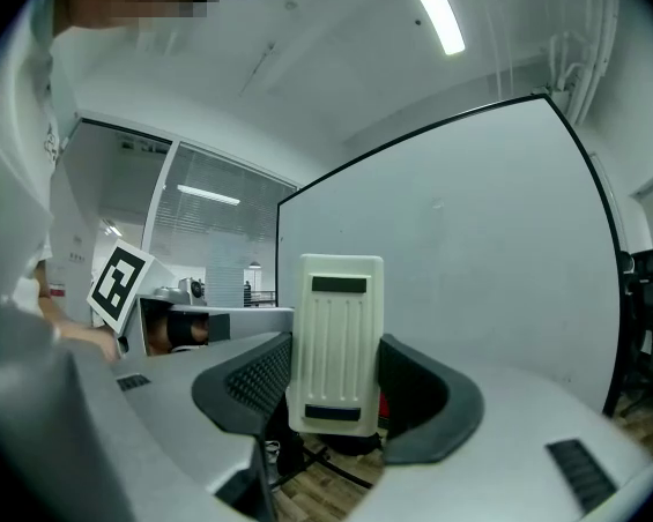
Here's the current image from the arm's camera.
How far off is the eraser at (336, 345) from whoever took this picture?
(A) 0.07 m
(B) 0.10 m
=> (B) 0.10 m
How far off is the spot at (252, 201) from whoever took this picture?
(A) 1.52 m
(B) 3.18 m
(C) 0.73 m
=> (A) 1.52 m
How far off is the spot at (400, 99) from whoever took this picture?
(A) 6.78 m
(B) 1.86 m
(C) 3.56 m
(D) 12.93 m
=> (B) 1.86 m
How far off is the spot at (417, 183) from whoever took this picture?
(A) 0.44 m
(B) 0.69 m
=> (A) 0.44 m
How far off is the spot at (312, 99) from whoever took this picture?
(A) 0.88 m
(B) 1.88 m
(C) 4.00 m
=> (B) 1.88 m
